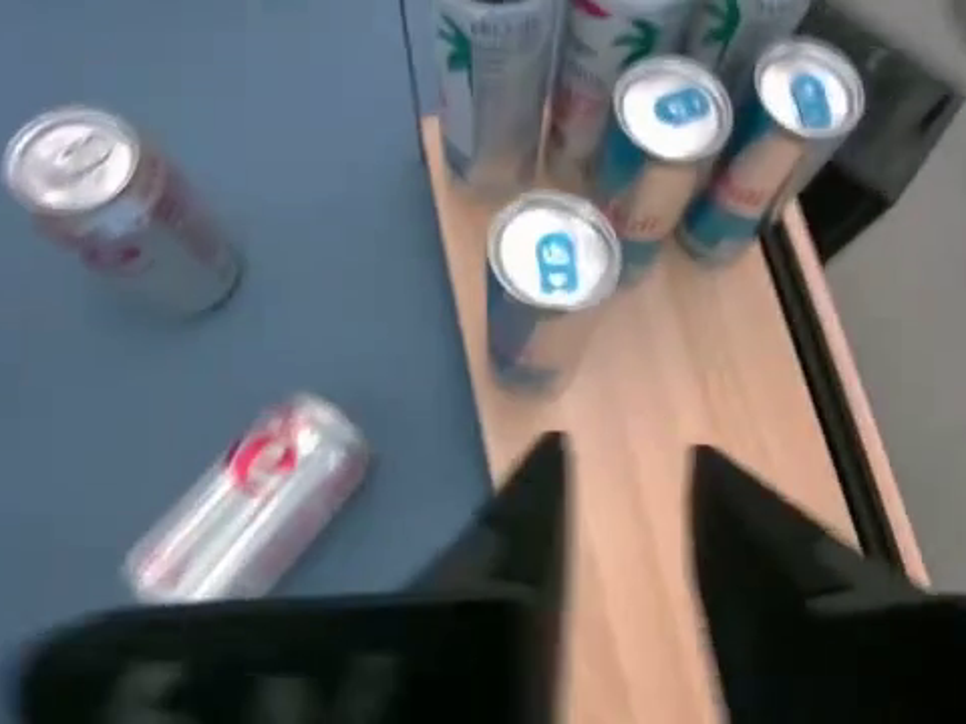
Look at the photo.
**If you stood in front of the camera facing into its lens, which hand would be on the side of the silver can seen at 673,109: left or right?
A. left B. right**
A.

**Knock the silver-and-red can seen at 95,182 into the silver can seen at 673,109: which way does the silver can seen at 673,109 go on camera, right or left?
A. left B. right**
B.

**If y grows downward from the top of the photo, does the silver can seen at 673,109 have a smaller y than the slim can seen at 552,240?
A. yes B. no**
A.

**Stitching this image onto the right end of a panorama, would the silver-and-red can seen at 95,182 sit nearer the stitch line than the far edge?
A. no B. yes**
B.

